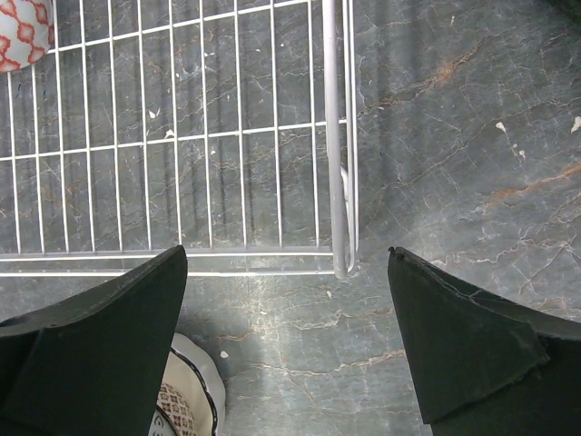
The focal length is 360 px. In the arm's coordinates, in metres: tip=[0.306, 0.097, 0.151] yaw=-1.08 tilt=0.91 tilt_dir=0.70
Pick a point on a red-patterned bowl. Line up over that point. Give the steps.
Red-patterned bowl: at (27, 29)
Where the gripper would land: (332, 239)
Offset right in the picture ≈ -0.227 m
Offset up in the picture ≈ 0.165 m
Picture right, in the arm's axes = (cos(yaw), sin(yaw)) = (cos(-1.08), sin(-1.08)) = (0.471, -0.882)
Picture up, in the arm's axes = (-sin(yaw), cos(yaw)) = (0.882, 0.471)
Move = offset right × picture right + offset up × picture up = -0.227 × (0.471, -0.882) + 0.165 × (0.882, 0.471) = (0.039, 0.278) m
New position = tip + move = (0.306, 0.097) + (0.039, 0.278) = (0.345, 0.375) m
Length of the move = √(0.039² + 0.278²) = 0.281 m
Lined up before the move (within 0.02 m)? 0.281 ≥ 0.02, so no
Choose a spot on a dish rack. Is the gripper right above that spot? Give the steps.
Dish rack: at (222, 179)
Where the gripper would land: (332, 239)
Offset right in the picture ≈ -0.094 m
Offset up in the picture ≈ 0.050 m
Picture right, in the arm's axes = (cos(yaw), sin(yaw)) = (cos(-1.08), sin(-1.08)) = (0.471, -0.882)
Picture up, in the arm's axes = (-sin(yaw), cos(yaw)) = (0.882, 0.471)
Move = offset right × picture right + offset up × picture up = -0.094 × (0.471, -0.882) + 0.050 × (0.882, 0.471) = (0.000, 0.106) m
New position = tip + move = (0.306, 0.097) + (0.000, 0.106) = (0.306, 0.203) m
Length of the move = √(0.000² + 0.106²) = 0.106 m
Lined up (within 0.02 m)? 0.106 ≥ 0.02, so no
